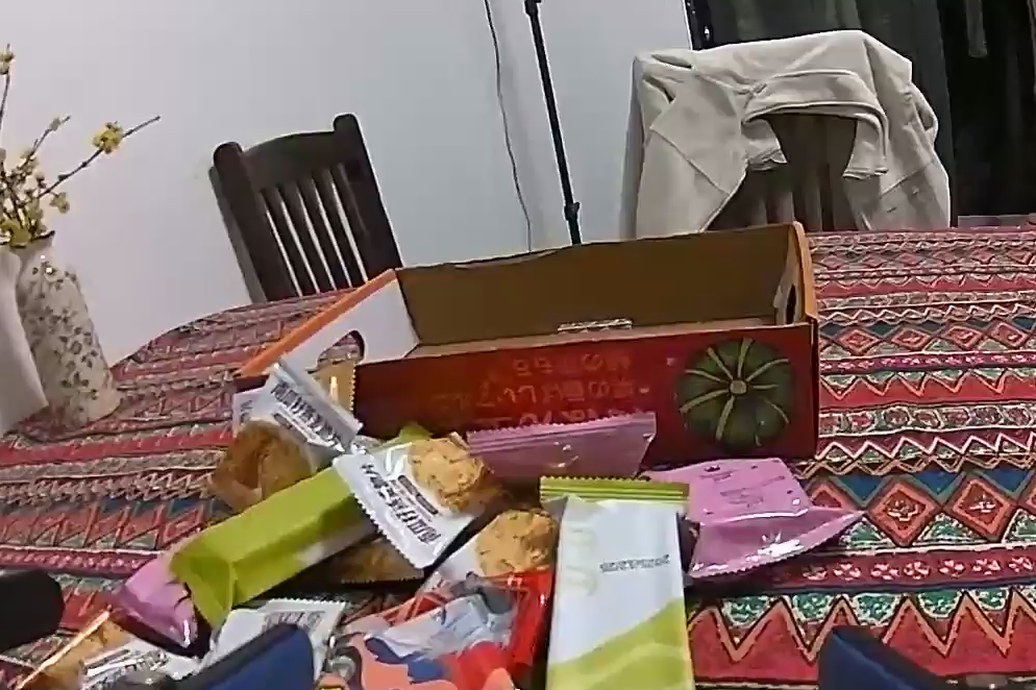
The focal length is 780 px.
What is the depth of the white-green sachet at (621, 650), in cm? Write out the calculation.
Actual size ≈ 4.5 cm
Opposite edges: (547, 660), (689, 642)
Size in the image = sqrt((689 - 547)^2 + (660 - 642)^2) = 143 px
Depth = focal length * actual size / size in the image = 780 * 4.5 / 143 = 24.5 cm
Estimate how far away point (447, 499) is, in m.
0.339
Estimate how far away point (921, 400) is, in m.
0.403
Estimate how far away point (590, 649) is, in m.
0.238
